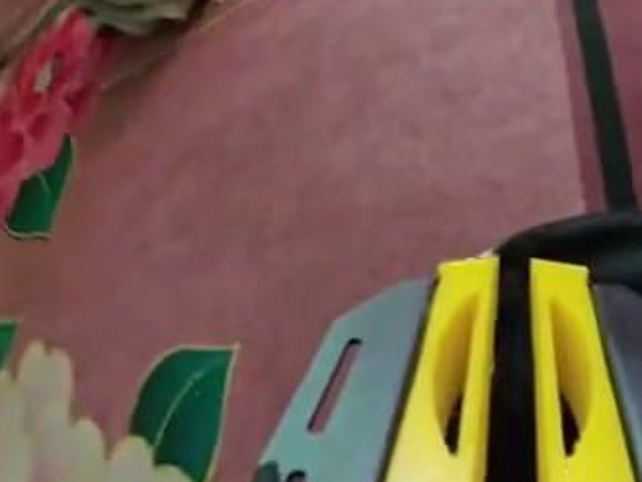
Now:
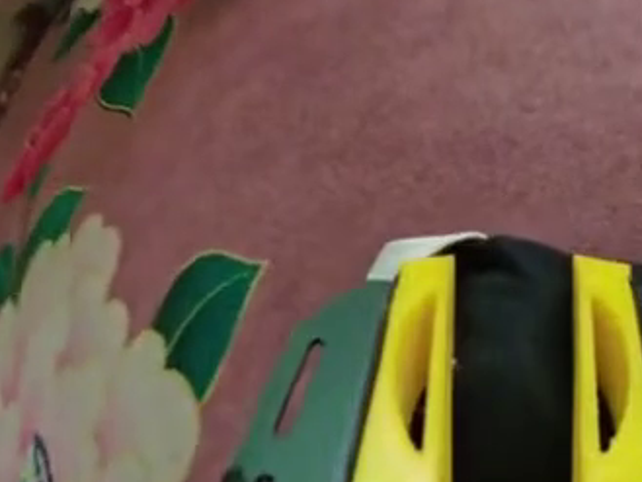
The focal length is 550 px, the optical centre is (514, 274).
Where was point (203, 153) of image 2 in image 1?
[143, 261]
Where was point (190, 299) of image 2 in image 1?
[166, 397]
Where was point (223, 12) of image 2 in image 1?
[126, 126]
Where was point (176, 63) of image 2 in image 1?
[88, 182]
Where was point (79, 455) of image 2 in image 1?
out of view
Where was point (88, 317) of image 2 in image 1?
[54, 442]
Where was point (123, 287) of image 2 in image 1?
[87, 404]
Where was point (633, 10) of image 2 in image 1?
[516, 71]
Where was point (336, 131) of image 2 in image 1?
[277, 217]
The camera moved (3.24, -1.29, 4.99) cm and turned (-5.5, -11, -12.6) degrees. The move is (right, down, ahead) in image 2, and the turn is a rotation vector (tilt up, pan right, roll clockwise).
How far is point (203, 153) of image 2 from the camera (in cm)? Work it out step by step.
Match in image 1: (143, 261)
Lens distortion: too large to triangulate
Estimated depth ≈ 38.2 cm
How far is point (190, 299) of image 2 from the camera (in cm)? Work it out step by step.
Match in image 1: (166, 397)
Lens distortion: too large to triangulate
Estimated depth ≈ 33.0 cm
